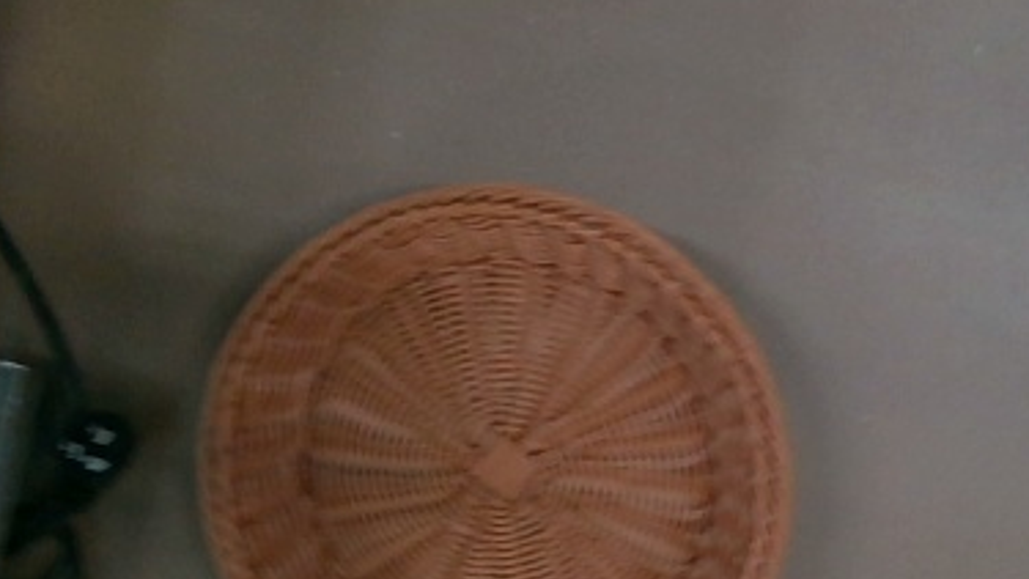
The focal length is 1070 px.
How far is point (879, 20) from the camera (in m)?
0.529
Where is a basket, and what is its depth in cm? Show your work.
Pixel: (495, 462)
Edge pixels: (201, 474), (788, 474)
Size in pixels = 788 - 201 = 587 px
Real size ≈ 29.1 cm
Depth = focal length · real size / size in pixels = 1070 · 29.1 / 587 = 53.0 cm
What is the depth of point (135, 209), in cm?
55.5
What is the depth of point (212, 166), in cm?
55.0
